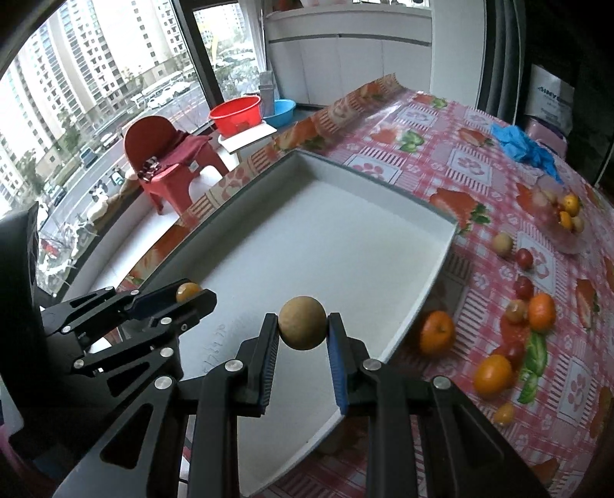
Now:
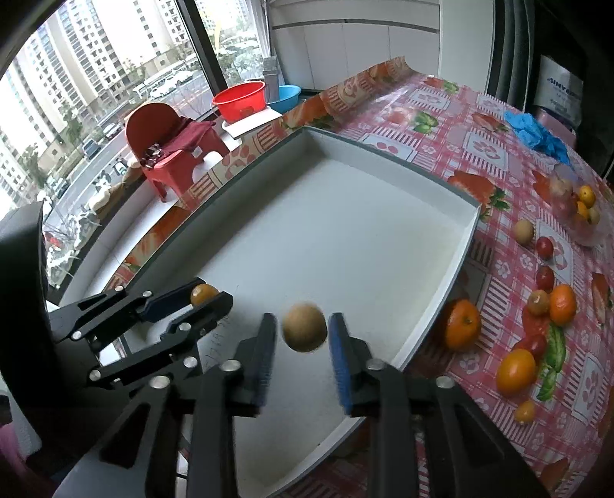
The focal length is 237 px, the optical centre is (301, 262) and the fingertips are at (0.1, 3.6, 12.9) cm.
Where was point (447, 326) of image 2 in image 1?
[421, 335]
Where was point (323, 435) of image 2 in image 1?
[311, 432]
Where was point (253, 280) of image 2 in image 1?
[249, 292]
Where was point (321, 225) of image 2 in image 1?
[309, 243]
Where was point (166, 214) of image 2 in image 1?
[167, 232]
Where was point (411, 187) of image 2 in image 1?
[394, 206]
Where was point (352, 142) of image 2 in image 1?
[339, 165]
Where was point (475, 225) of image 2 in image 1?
[453, 241]
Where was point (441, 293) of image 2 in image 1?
[416, 305]
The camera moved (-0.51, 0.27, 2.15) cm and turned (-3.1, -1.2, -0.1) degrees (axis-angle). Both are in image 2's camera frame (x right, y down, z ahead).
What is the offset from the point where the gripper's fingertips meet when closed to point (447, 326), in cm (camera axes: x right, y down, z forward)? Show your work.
Same point in image 1: (421, 335)
Lens distortion: too large to triangulate
Estimated depth ≈ 13.0 cm
Right of the camera ≈ 9.7 cm
Down from the camera ≈ 4.3 cm
Offset = (right, down, depth) - fingertips = (9.7, 4.3, 13.0) - (0.1, 3.6, 12.9) = (9.6, 0.7, 0.1) cm
Is that point where the fingertips would close? no
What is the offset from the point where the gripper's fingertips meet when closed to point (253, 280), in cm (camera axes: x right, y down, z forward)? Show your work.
Same point in image 1: (249, 292)
Lens distortion: small
Corrected for the turn = (249, 292) rotated by (3.1, 1.2, 0.1) degrees = (254, 279)
Disparity in x = 254 - 253 = 1 px, too small to triangulate
Estimated depth ≈ 19.6 cm
Right of the camera = (x - centre x) × depth / focal length = (253 - 301) × 19.6 / 237 = -4.0 cm
Down from the camera = (y - centre y) × depth / focal length = (280 - 262) × 19.6 / 237 = 1.5 cm
Offset = (right, down, depth) - fingertips = (-4.0, 1.5, 19.6) - (0.1, 3.6, 12.9) = (-4.1, -2.1, 6.7) cm
Is that point where the fingertips would close? no
